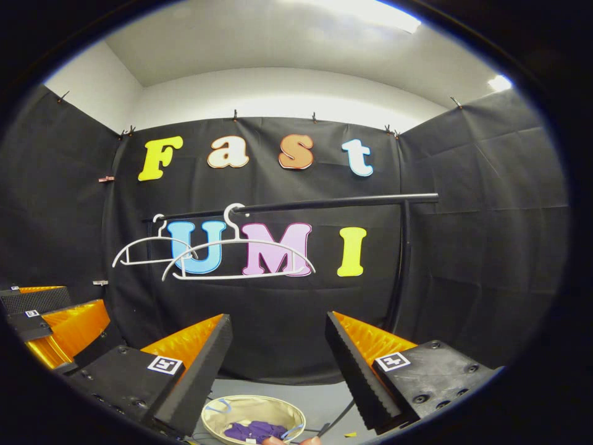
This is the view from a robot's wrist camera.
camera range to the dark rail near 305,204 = 14.9 inches
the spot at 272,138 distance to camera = 41.2 inches
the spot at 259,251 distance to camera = 37.5 inches
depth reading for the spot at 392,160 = 45.6 inches
